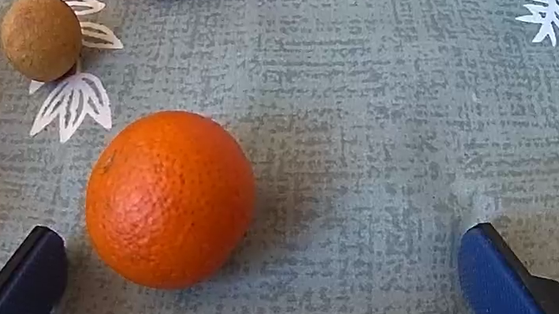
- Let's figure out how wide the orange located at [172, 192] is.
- approx. 0.034 m
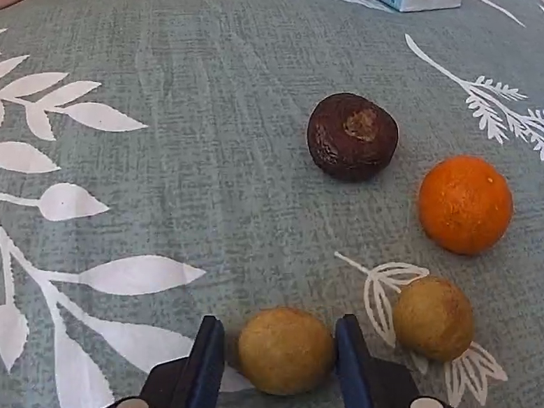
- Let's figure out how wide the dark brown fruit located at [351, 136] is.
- approx. 0.038 m
